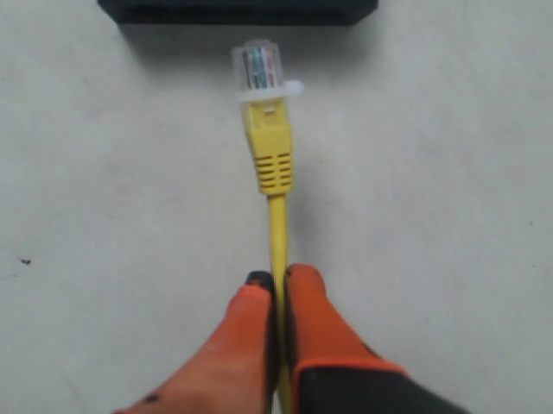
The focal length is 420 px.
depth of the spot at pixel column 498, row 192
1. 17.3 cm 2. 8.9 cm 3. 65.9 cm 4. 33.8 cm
1
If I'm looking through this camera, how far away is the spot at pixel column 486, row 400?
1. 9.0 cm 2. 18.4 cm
2
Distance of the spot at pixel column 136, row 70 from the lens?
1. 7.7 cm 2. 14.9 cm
2
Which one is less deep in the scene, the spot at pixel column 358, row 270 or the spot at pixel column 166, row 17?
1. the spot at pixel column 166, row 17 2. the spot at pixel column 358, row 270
1
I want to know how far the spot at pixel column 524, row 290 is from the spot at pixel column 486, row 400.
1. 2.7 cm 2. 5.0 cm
2
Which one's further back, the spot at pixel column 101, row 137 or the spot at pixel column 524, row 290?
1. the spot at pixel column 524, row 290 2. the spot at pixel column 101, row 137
1
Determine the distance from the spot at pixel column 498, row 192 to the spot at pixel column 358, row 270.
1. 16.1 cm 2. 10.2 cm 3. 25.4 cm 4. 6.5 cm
4
